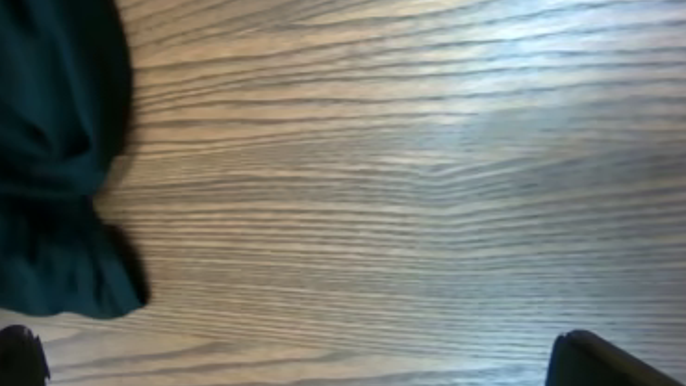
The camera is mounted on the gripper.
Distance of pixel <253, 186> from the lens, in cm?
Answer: 30.9
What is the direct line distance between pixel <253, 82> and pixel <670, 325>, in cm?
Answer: 20.8
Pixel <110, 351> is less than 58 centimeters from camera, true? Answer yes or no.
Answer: yes
